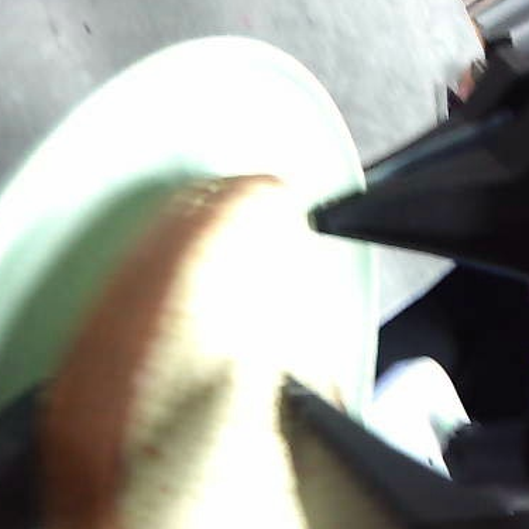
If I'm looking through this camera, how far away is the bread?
~11.2 cm
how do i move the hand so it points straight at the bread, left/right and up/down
Right 0.0 cm and down 0.5 cm
